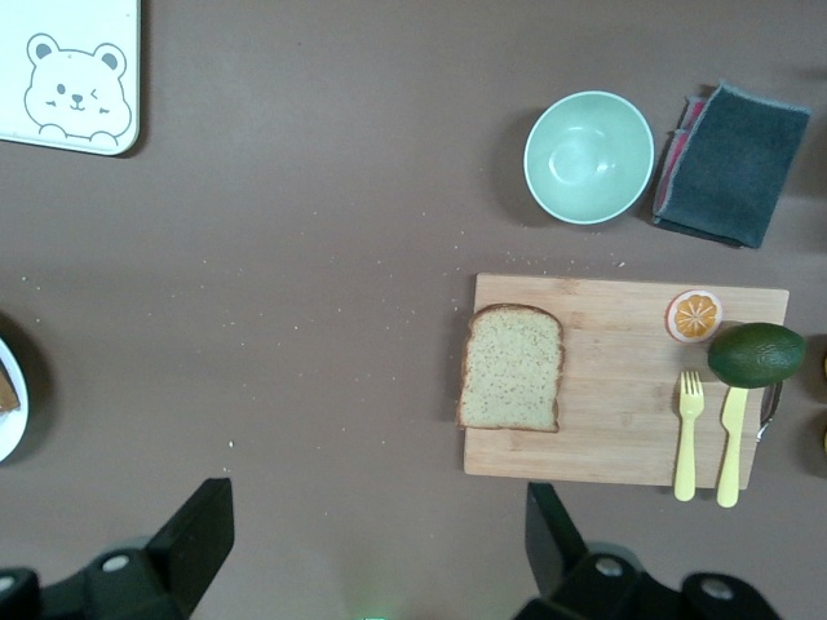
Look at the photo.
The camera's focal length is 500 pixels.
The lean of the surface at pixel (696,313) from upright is 88 degrees.
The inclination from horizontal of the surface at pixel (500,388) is 2 degrees.
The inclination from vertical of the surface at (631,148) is 35 degrees.
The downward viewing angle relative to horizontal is 77 degrees.
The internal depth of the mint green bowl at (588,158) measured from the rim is 4.1cm.
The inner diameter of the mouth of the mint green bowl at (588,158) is 10.9cm.
